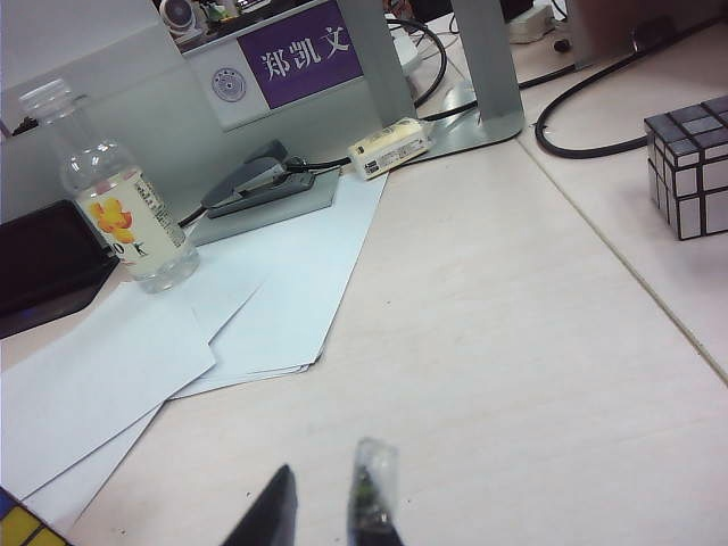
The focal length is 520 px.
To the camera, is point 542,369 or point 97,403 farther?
point 97,403

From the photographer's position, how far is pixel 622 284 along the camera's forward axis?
0.310 metres

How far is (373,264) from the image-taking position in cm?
42.6

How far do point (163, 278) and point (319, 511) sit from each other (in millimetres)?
337

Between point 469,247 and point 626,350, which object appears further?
point 469,247

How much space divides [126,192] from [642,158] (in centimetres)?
44.6

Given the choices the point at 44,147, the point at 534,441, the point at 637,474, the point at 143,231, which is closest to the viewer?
the point at 637,474

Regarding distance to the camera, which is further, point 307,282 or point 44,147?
point 44,147

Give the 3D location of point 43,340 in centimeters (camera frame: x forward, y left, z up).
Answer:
(53.3, 33.5, -7.1)

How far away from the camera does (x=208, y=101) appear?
23.41 inches

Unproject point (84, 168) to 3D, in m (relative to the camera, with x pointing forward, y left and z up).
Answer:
(0.464, 0.255, 0.091)

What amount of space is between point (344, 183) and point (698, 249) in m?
0.367

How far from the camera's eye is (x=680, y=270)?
0.303 meters

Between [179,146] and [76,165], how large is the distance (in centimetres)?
17.2

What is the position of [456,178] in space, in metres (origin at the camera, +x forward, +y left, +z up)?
(0.500, -0.083, 0.090)

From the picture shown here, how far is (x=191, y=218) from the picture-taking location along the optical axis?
658 mm

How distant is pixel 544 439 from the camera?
0.809ft

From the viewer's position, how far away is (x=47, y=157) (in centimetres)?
61.8

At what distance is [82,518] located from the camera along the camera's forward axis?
0.310 meters

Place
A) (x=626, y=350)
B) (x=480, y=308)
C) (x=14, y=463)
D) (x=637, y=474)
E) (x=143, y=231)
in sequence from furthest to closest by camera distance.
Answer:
(x=143, y=231) → (x=14, y=463) → (x=480, y=308) → (x=626, y=350) → (x=637, y=474)

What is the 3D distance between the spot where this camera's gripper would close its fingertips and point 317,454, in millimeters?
203

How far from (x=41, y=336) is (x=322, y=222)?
0.318 metres

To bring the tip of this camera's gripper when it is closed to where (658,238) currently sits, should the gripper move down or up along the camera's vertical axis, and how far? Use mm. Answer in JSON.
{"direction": "up", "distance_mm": 58}

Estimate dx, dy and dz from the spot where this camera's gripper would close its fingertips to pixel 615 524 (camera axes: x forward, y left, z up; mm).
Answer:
(110, -106, -63)

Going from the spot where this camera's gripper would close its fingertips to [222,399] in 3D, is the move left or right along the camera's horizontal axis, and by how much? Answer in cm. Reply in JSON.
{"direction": "left", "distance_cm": 9.2}

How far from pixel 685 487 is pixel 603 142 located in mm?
328

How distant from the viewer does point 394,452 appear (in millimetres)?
271
